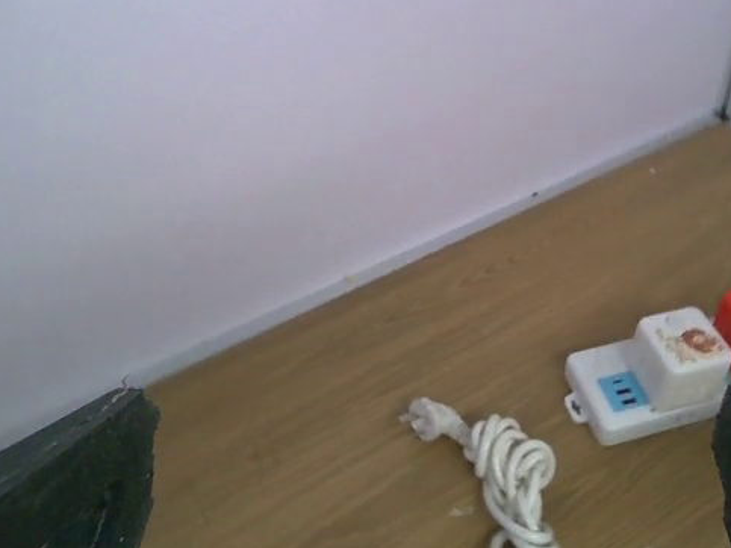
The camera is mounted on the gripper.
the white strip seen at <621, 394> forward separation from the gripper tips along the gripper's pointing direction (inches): 12
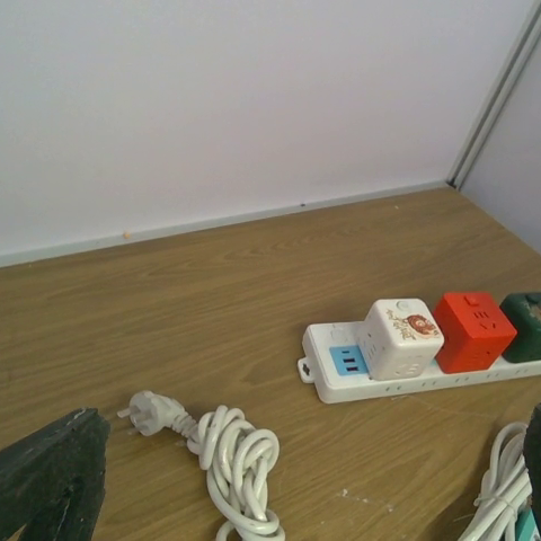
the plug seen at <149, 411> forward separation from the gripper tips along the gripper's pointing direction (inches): 8
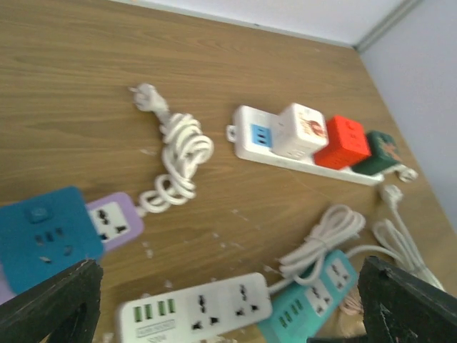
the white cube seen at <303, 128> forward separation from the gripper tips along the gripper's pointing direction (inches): 11
